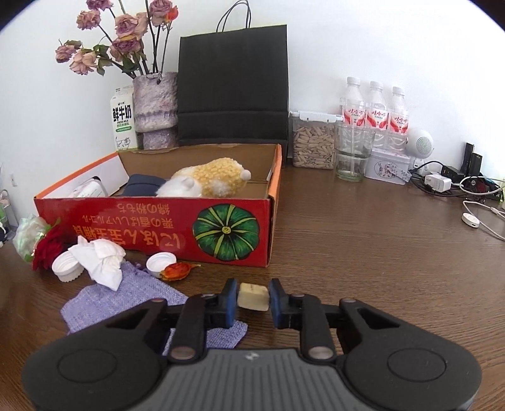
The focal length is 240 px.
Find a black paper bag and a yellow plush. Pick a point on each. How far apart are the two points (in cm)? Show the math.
Black paper bag: at (232, 87), depth ≈ 43.7 cm
Yellow plush: at (221, 177), depth ≈ 27.8 cm
Offset across the image ≈ 23.9 cm
Depth offset = 43.7 - 27.8 = 15.9 cm
Distance = sqrt(offset across the image^2 + depth offset^2) = sqrt(23.9^2 + 15.9^2) = 28.7 cm
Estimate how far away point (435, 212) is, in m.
0.32
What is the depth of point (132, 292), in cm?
17.5
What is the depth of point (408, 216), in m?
0.31
